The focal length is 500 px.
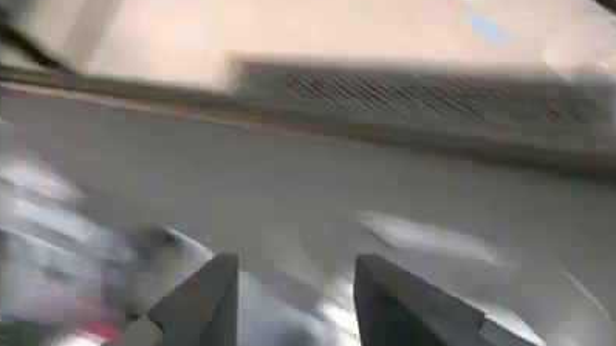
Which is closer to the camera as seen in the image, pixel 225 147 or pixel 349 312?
pixel 349 312

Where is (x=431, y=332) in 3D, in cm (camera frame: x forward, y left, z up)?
(7.2, -1.7, -2.3)

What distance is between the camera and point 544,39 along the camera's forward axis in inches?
51.79

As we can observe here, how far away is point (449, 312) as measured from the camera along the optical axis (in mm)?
78

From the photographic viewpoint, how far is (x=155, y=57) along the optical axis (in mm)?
1769

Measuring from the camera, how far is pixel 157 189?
500 millimetres

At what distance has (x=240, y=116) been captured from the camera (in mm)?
490

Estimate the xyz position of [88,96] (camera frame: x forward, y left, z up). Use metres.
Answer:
(0.595, 0.272, 0.095)

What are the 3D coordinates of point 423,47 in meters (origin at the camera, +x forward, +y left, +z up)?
(1.422, -0.310, 0.345)

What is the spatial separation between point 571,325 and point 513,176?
4.34 inches

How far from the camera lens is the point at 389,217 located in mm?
412

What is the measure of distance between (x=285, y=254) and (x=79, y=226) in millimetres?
233

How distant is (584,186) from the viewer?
37.4 centimetres

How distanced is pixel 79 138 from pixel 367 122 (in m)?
0.347

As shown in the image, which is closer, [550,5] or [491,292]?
[491,292]

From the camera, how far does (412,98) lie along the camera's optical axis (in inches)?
26.91

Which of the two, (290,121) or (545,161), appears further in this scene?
(290,121)

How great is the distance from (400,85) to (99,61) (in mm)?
1535

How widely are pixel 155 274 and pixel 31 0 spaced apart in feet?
7.668

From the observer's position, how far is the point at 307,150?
46.4 centimetres

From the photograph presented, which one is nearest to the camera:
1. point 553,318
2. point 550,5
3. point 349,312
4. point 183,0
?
point 553,318

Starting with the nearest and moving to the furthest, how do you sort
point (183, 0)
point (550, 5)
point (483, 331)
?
point (483, 331) → point (550, 5) → point (183, 0)

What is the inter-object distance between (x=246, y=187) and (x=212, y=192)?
0.036 meters
